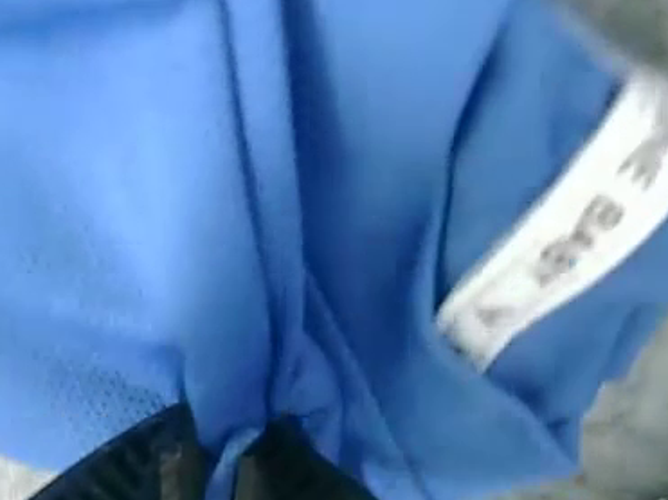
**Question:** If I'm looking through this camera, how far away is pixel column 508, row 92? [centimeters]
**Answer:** 10.0cm

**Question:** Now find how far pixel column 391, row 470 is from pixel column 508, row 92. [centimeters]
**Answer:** 6.2cm

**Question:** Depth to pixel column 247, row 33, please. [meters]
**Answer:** 0.100m

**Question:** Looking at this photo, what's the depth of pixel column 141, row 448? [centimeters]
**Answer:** 11.4cm

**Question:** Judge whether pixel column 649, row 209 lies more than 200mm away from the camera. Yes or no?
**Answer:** No

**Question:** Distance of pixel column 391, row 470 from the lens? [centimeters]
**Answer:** 12.9cm

